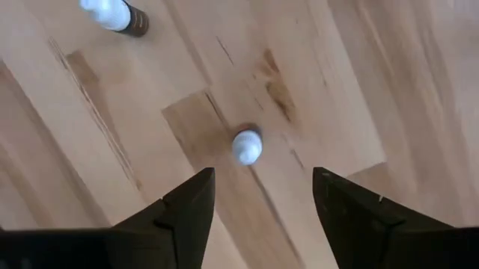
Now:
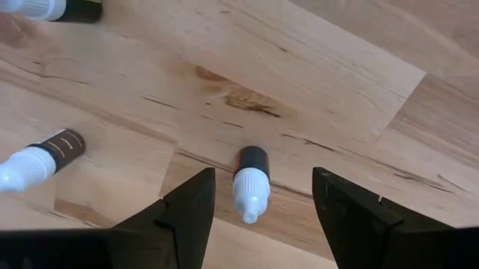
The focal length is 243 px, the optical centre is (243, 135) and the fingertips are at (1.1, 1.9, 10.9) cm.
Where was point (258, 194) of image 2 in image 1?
[254, 151]
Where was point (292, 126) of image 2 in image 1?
[291, 133]
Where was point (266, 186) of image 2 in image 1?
[259, 152]
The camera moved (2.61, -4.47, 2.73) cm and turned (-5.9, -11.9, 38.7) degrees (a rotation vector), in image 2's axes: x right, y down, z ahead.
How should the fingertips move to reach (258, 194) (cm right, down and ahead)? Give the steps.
Match in image 1: (254, 151)
Lens distortion: small
With the camera's turn undone = (254, 151) rotated by (5.9, 11.9, -38.7) degrees = (302, 100)
Shift in y = 100 - 194 = -94 px
Pixels from centre = 100 - 135 = -35 px
Depth = (focal length × move down - pixels from centre × move ahead) / shift = (243 × (-4.47) - (-35) × 2.73) / (-94) = (-1086.21 - (-95.55)) / (-94) = -990.66 / (-94) = 10.5 cm
Right of the camera = (x - centre x) × depth / focal length = (258 - 243) × 10.5 / 243 = 0.6 cm
Down from the camera = (y - centre y) × depth / focal length = (194 - 135) × 10.5 / 243 = 2.5 cm
From the fingertips = (right, down, depth) - fingertips = (0.6, 2.5, 10.5) - (1.1, 1.9, 10.9) = (-0.5, 0.6, -0.4) cm
Between the fingers? yes
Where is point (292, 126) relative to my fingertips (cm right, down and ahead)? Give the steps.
Match in image 1: (291, 133)
Lens distortion: small
With the camera's turn undone = (291, 133) rotated by (5.9, 11.9, -38.7) degrees = (322, 60)
Shift in y = 60 - 126 = -66 px
Pixels from centre = 60 - 135 = -75 px
Depth = (focal length × move down - pixels from centre × move ahead) / shift = (243 × (-4.47) - (-75) × 2.73) / (-66) = (-1086.21 - (-204.75)) / (-66) = -881.46 / (-66) = 13.4 cm
Right of the camera = (x - centre x) × depth / focal length = (292 - 243) × 13.4 / 243 = 2.7 cm
Down from the camera = (y - centre y) × depth / focal length = (126 - 135) × 13.4 / 243 = -0.5 cm
From the fingertips = (right, down, depth) - fingertips = (2.7, -0.5, 13.4) - (1.1, 1.9, 10.9) = (1.6, -2.4, 2.5) cm
Between the fingers? no
